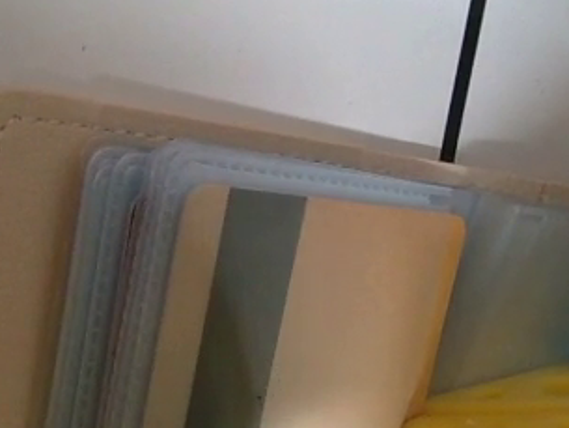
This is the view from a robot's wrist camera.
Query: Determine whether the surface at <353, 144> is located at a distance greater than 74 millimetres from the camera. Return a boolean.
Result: true
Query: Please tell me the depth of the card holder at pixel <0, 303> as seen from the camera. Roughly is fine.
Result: 8 centimetres
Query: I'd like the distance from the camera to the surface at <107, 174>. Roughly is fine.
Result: 9 centimetres
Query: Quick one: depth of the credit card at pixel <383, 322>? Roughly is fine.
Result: 11 centimetres
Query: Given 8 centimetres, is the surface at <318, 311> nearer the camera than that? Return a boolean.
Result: false
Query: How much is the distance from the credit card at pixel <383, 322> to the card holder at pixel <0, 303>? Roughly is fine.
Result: 6 centimetres
